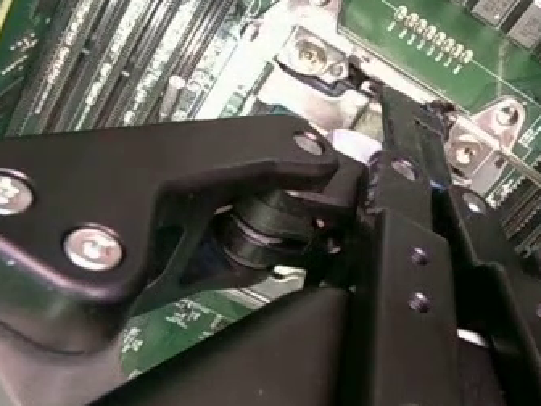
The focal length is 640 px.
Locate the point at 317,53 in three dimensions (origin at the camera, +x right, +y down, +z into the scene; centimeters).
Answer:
(1.1, -3.5, 14.7)

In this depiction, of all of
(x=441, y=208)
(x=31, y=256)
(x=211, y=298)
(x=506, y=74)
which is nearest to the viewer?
(x=31, y=256)

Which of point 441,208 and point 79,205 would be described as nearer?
point 79,205

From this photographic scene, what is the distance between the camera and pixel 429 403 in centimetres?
6.7

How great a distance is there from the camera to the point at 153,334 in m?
0.209

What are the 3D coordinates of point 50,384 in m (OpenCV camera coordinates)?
(-0.022, 0.018, 0.068)

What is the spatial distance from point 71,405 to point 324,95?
0.100 meters

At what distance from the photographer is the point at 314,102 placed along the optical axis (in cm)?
15.1

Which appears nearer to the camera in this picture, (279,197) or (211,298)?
(279,197)

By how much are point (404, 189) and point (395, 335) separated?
0.043 meters

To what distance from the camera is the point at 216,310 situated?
0.201m

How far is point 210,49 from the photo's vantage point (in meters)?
0.153

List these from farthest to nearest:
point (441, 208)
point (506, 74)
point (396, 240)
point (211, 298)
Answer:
point (211, 298) > point (506, 74) > point (441, 208) > point (396, 240)

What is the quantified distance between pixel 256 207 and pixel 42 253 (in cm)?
4.4

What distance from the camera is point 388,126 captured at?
13.8 cm

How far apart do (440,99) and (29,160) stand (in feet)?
0.339

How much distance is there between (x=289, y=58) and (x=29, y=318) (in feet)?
0.314

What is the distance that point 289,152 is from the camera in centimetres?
10.6

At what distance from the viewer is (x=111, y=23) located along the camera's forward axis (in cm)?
15.1

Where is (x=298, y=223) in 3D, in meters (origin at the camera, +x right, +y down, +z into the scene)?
(0.005, 0.003, 0.110)

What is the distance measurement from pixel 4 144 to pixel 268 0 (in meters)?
0.083

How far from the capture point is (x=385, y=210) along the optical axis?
0.100 m

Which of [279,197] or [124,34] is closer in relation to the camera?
[279,197]
